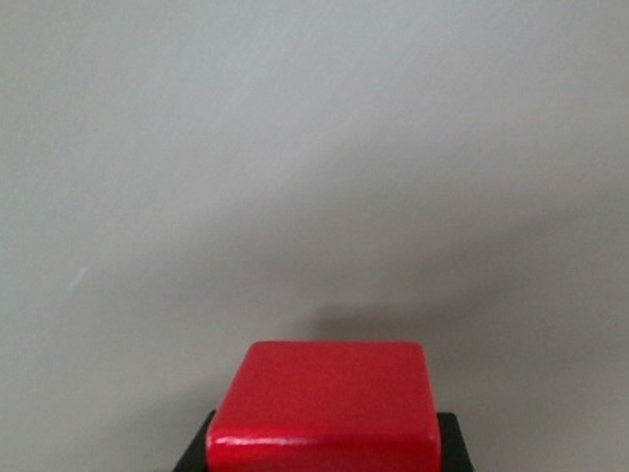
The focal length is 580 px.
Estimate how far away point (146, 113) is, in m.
0.195
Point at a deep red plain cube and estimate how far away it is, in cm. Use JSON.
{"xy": [325, 433], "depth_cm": 12.2}
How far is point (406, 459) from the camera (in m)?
0.122
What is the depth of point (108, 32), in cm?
19.1
